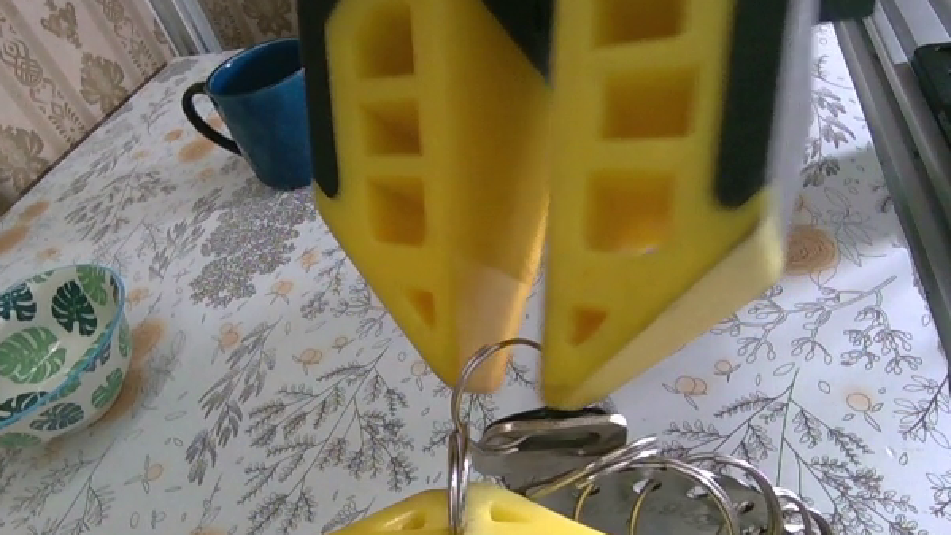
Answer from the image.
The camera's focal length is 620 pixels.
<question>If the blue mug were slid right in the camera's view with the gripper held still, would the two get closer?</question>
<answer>yes</answer>
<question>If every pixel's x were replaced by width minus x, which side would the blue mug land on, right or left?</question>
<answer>right</answer>
